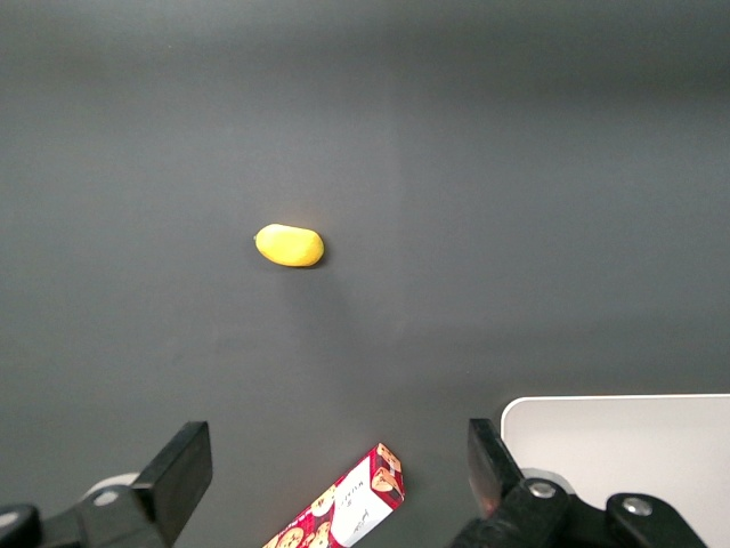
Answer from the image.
Question: Estimate how far the red cookie box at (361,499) sits to the left or right of the gripper tips. [millimetres]
Answer: Right 5 millimetres.

Question: What distance is the red cookie box from the camera at?
a) 531 millimetres
b) 243 millimetres
Answer: a) 531 millimetres

